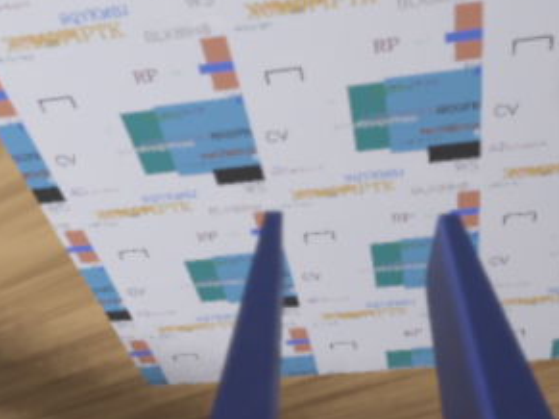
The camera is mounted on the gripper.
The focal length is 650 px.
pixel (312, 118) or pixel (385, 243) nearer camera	pixel (312, 118)
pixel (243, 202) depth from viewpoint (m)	0.19
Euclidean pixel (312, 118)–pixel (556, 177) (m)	0.07
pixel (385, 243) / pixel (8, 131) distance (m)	0.11
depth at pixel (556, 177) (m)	0.18
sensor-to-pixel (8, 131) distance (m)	0.18
